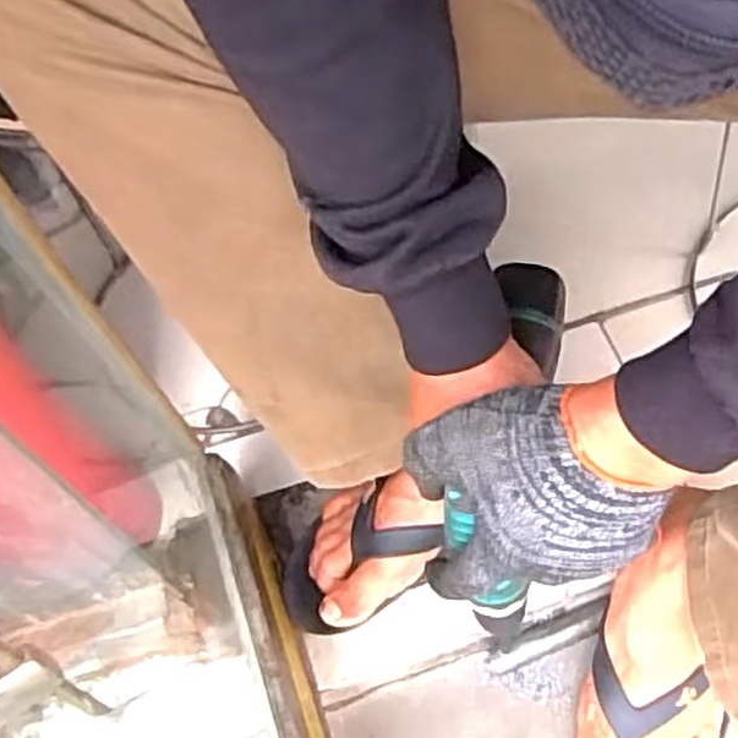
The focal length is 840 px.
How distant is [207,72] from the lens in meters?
0.455

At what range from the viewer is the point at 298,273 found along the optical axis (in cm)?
55.0

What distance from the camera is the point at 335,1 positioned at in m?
0.372

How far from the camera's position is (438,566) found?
47.5 centimetres

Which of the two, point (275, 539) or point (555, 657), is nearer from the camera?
point (555, 657)

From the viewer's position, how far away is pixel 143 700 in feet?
2.211

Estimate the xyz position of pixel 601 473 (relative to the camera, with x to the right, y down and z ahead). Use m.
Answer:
(0.110, 0.049, 0.385)

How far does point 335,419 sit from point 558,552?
0.725ft

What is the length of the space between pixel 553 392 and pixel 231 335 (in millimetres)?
220

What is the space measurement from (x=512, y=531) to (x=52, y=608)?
1.316 ft

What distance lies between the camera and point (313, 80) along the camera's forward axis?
1.260 feet

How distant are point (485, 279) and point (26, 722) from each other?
50.0cm

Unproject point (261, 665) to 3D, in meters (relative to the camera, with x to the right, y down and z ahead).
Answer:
(-0.071, 0.200, 0.564)

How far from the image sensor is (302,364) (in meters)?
0.572

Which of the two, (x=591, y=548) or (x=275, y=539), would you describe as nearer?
(x=591, y=548)

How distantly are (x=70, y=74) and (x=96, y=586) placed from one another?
1.148ft

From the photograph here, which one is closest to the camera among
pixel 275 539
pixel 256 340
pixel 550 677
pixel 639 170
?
pixel 256 340

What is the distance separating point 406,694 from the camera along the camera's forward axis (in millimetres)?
645

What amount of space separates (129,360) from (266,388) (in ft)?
0.323

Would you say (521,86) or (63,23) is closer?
(63,23)

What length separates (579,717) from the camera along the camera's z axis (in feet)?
1.858

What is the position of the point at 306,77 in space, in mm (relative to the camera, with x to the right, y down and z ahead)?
(-19, -110, 383)

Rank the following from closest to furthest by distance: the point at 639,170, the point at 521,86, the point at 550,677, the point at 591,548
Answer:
the point at 591,548 → the point at 521,86 → the point at 550,677 → the point at 639,170
